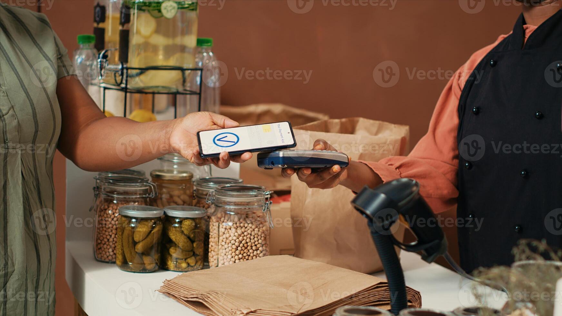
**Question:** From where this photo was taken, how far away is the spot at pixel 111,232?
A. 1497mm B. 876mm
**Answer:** A

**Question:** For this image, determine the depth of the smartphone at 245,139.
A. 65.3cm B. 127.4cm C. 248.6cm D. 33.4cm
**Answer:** B

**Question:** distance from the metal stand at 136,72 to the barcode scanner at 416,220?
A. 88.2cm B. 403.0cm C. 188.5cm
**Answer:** A

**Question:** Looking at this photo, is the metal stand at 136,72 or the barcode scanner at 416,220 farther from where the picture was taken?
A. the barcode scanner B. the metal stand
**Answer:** B

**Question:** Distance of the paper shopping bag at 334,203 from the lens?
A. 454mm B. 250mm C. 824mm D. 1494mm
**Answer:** D

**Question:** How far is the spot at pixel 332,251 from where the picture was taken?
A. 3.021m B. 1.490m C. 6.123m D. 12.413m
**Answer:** B

